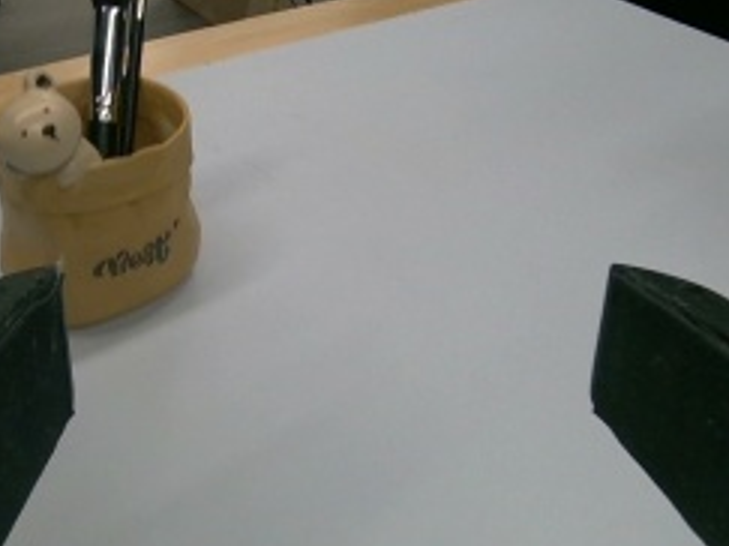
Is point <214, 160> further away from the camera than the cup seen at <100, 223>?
yes
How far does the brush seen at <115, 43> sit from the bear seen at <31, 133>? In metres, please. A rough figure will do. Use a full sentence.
The estimated distance from the brush seen at <115, 43> to the bear seen at <31, 133> is 0.08 m.
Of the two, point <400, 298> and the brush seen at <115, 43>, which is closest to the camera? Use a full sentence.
From the camera's viewpoint, the closer of point <400, 298> and the brush seen at <115, 43> is the brush seen at <115, 43>.
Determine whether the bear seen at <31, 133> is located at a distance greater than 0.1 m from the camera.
yes
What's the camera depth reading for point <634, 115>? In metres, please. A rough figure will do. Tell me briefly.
The range from the camera to point <634, 115> is 0.46 m.
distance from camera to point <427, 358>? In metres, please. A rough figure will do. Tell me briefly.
Measured from the camera, point <427, 358> is 0.28 m away.
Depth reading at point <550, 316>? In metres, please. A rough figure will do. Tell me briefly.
The depth at point <550, 316> is 0.30 m.
